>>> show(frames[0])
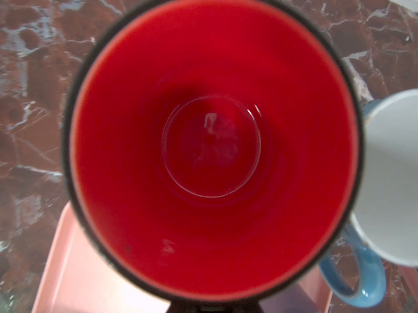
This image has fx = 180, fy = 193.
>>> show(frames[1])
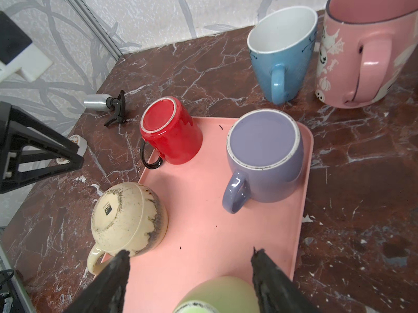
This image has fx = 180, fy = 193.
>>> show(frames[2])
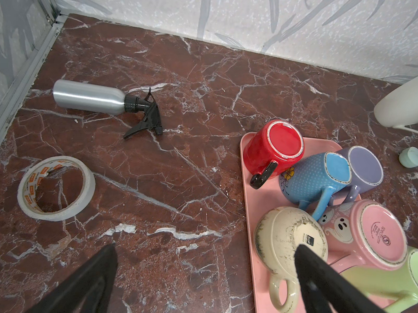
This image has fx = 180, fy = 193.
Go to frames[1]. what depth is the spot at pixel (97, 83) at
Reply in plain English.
From the lens, the spot at pixel (97, 83) is about 0.689 m away.
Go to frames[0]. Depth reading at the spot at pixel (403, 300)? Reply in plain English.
The depth of the spot at pixel (403, 300) is 0.196 m.
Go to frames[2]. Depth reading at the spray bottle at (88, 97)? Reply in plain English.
The estimated depth of the spray bottle at (88, 97) from the camera is 0.316 m.
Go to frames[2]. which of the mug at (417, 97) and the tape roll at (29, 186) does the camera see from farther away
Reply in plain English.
When the mug at (417, 97) and the tape roll at (29, 186) are compared by camera distance, the farther is the mug.
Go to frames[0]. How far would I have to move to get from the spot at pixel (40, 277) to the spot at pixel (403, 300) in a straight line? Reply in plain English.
The distance of the spot at pixel (40, 277) from the spot at pixel (403, 300) is about 0.389 m.
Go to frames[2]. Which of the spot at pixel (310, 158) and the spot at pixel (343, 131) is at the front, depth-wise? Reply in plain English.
Of the spot at pixel (310, 158) and the spot at pixel (343, 131), the lower depth value goes to the spot at pixel (310, 158).
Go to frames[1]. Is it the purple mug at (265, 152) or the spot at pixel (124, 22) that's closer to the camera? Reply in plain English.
Checking the purple mug at (265, 152) against the spot at pixel (124, 22), the one with less depth is the purple mug at (265, 152).
